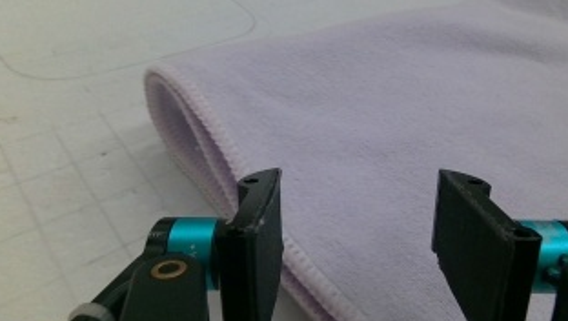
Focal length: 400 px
the towel at (445, 81) compared to pixel (28, 139), nearer	pixel (28, 139)
pixel (414, 26) depth from viewpoint	26 cm
farther target (pixel (388, 301), pixel (550, 104))	pixel (550, 104)
sensor-to-pixel (443, 290) distance	13 cm
more remote of pixel (454, 70) and pixel (108, 163)	pixel (454, 70)
pixel (388, 301) to the towel at (445, 81) dist	16 cm
